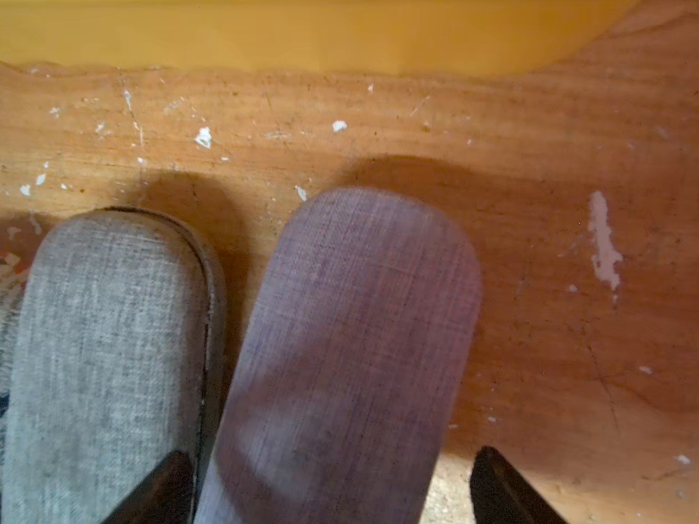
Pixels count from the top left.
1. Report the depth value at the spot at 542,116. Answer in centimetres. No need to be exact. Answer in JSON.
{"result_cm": 12}
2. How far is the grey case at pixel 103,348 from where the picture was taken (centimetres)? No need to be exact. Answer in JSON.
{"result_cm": 11}
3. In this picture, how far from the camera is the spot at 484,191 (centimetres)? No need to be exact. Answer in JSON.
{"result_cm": 12}
